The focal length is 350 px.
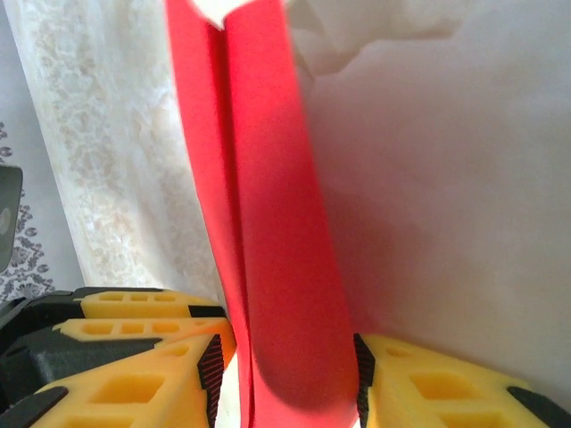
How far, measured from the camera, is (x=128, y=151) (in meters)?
0.211

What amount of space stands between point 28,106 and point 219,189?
1.719 ft

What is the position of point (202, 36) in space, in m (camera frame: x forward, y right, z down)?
(0.102, -0.024, -0.053)

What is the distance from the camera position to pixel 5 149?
48.2 cm

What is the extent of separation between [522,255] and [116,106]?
217 millimetres

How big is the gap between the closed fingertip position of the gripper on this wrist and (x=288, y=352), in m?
0.008

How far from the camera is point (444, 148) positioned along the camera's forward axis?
0.069 metres

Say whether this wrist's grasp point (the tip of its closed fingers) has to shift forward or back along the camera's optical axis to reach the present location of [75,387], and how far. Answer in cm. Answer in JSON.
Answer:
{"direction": "back", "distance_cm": 2.9}

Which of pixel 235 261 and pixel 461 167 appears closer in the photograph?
pixel 461 167

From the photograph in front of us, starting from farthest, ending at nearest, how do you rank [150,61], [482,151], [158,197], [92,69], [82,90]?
1. [82,90]
2. [92,69]
3. [158,197]
4. [150,61]
5. [482,151]

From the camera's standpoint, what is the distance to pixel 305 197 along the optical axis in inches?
3.75

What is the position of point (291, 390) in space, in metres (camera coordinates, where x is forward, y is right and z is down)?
(0.103, 0.002, 0.051)

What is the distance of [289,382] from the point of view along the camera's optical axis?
0.103 metres

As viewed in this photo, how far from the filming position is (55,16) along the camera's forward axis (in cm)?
25.8

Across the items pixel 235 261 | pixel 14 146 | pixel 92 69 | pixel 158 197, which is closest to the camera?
pixel 235 261

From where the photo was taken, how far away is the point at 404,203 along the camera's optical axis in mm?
79

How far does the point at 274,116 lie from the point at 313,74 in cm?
1.5

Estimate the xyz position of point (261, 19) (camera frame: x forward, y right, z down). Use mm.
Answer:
(92, -6, -52)

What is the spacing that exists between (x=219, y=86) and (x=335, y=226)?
54mm

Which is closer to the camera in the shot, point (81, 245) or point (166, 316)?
point (166, 316)

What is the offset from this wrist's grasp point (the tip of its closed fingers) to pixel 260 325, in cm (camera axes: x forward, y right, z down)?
(1.1, -0.8, -0.3)

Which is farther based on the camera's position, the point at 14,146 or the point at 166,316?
the point at 14,146

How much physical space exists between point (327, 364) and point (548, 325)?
0.054 meters

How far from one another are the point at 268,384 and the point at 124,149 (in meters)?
0.173

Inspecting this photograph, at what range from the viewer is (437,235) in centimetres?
7.5

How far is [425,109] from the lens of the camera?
0.070m

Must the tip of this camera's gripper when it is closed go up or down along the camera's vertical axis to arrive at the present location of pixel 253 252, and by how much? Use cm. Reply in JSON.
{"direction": "up", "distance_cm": 2.5}
